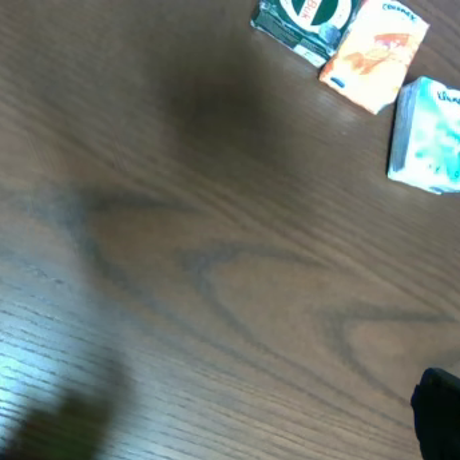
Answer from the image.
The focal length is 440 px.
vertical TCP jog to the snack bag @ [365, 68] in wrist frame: 48 mm up
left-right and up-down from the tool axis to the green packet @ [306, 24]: 72 mm right, then 76 mm up
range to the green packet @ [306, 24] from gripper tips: 276 mm
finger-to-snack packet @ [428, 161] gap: 281 mm
